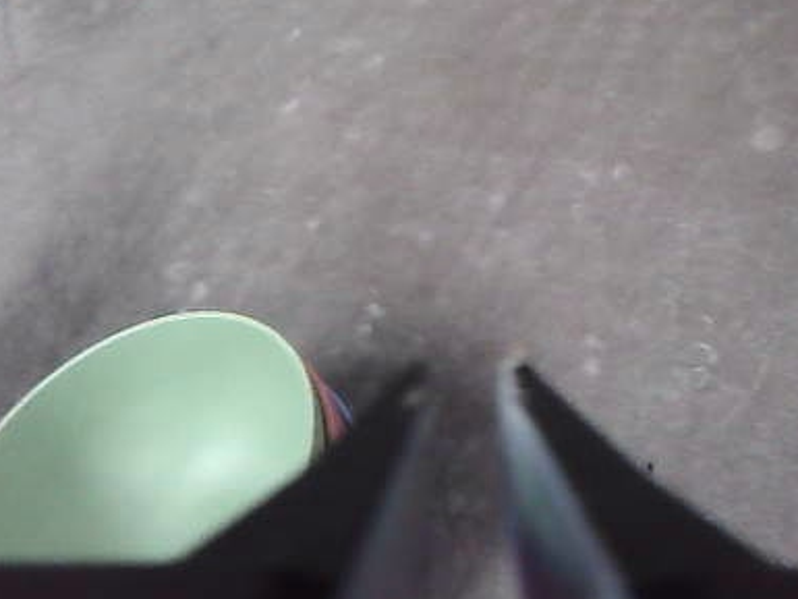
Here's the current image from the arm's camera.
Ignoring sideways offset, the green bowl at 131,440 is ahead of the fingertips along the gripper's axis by 23.5 cm.
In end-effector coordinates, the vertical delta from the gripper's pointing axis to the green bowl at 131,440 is 16.8 cm down.
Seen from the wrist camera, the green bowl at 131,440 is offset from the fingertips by 14.5 cm to the left.
